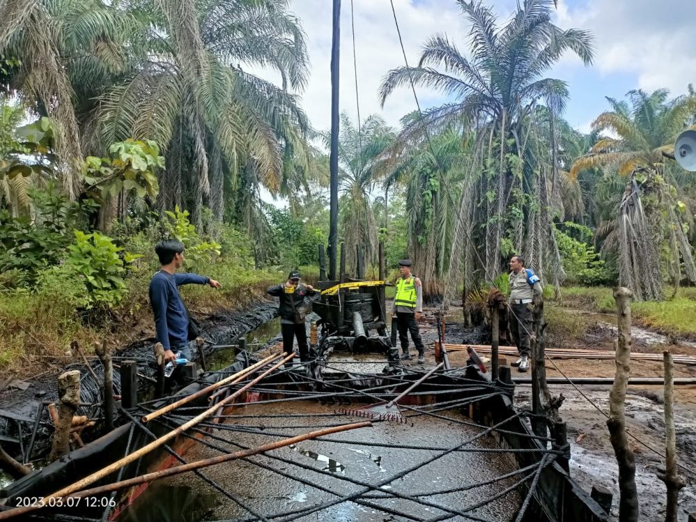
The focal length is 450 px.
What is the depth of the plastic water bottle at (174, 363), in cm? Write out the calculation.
Endpoints: (164, 376), (185, 357)
Real span ≈ 26.8 cm
Span in pixels = √((185 − 164)² + (376 − 357)²) = 28 px
Distance = focal length × real span / span in pixels = 450 × 26.8 / 28 = 430.7 cm
